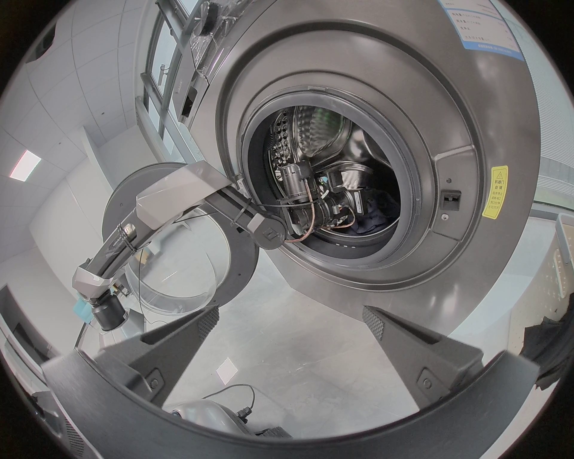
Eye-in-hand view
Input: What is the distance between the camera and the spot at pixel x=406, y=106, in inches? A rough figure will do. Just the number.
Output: 3
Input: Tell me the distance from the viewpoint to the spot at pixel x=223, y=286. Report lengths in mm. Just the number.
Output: 422
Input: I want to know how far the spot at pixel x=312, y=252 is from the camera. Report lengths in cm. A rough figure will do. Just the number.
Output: 36
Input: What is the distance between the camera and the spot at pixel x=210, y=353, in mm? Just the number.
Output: 565
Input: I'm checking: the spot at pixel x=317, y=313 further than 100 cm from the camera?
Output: No
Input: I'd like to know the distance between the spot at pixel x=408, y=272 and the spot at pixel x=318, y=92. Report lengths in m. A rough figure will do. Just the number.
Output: 0.28
